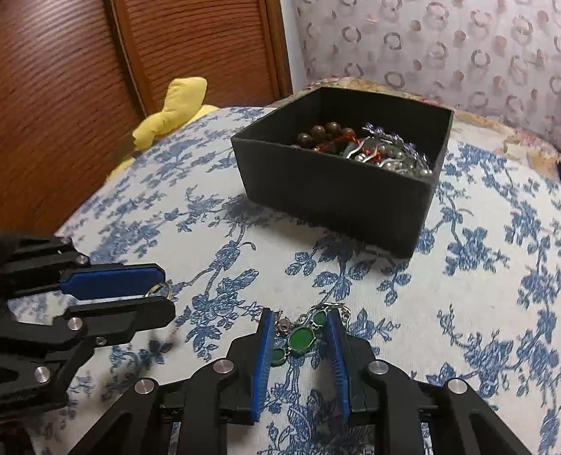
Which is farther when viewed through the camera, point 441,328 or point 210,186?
point 210,186

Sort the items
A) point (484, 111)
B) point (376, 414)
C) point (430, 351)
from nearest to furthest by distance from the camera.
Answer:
1. point (376, 414)
2. point (430, 351)
3. point (484, 111)

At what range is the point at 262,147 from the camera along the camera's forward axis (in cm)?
15.4

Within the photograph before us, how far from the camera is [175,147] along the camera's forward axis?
33.2 centimetres

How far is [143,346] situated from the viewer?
13.1 cm

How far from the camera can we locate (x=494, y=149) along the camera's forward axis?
717 mm

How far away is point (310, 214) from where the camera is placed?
0.170m

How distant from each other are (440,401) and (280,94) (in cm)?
145.7

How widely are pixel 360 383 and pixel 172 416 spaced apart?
0.060 meters

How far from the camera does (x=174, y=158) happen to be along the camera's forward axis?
0.304 m

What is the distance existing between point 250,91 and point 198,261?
114.9 centimetres

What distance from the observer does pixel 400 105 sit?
19.2cm

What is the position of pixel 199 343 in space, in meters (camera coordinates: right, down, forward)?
(-0.045, 0.062, 0.128)

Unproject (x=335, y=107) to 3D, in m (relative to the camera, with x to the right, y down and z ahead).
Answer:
(0.050, -0.117, 0.229)

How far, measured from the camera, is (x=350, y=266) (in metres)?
0.147

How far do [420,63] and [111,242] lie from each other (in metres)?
2.067

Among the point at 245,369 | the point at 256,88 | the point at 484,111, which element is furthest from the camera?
the point at 484,111

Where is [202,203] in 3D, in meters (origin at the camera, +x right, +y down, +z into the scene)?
(-0.067, -0.021, 0.219)

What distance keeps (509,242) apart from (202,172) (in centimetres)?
28.0

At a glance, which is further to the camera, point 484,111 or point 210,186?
point 484,111

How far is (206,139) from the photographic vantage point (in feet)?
1.062

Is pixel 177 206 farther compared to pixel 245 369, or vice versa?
pixel 177 206
